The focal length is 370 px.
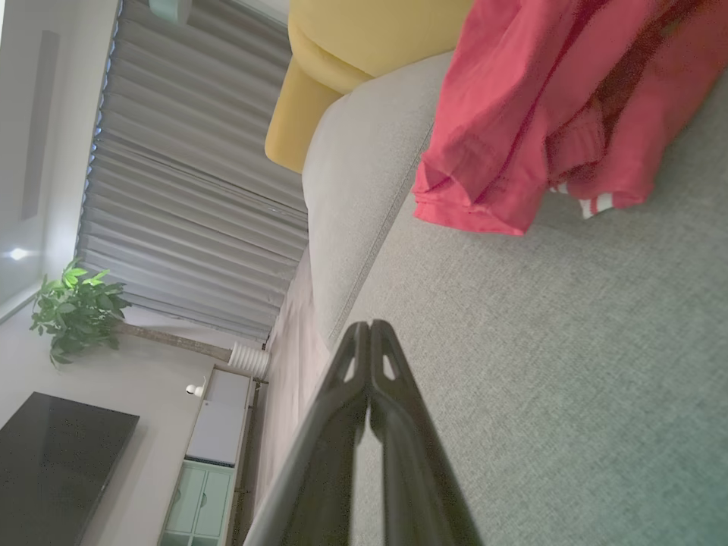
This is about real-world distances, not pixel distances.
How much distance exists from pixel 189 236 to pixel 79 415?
6.079 ft

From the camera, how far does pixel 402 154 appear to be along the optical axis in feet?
1.916

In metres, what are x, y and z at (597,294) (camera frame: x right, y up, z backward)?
(0.093, -0.009, -0.147)

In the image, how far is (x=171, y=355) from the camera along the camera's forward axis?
3.387 meters

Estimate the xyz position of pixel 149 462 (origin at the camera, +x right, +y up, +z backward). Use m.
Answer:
(-1.454, -1.285, -2.412)

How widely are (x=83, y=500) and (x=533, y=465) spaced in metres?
2.769

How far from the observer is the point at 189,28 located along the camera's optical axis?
10.237ft

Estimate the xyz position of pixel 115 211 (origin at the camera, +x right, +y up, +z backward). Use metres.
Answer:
(-2.337, 0.580, -3.543)

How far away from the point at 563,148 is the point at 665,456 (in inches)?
4.37

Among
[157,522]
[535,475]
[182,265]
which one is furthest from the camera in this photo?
[182,265]

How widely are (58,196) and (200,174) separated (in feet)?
4.178

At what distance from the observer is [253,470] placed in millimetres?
2514

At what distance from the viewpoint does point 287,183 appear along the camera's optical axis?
11.974 ft

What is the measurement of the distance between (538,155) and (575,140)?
0.59 inches

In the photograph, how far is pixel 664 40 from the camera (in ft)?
0.436

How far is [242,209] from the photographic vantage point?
3.685 metres

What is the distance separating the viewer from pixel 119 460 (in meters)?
2.297

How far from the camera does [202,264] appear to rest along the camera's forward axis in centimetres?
383.5

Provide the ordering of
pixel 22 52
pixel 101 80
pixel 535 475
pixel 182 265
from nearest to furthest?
1. pixel 535 475
2. pixel 22 52
3. pixel 101 80
4. pixel 182 265

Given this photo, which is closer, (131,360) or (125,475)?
(125,475)

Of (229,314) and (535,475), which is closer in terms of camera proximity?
(535,475)

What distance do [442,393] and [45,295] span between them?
375.3cm

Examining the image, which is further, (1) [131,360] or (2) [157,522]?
(1) [131,360]
